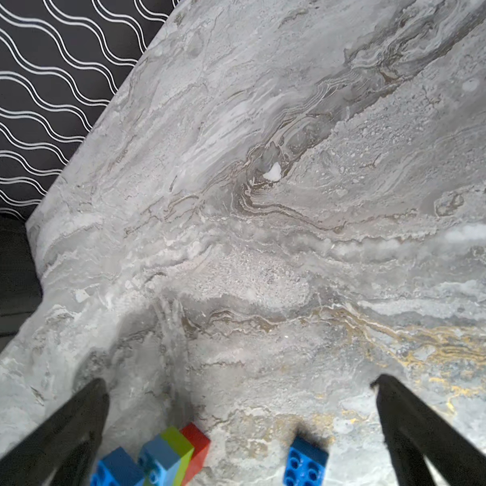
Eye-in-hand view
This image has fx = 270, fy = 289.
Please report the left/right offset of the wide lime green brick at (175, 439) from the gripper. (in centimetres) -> left 7.2 centimetres
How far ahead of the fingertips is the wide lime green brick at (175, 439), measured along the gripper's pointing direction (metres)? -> around 0.096 metres
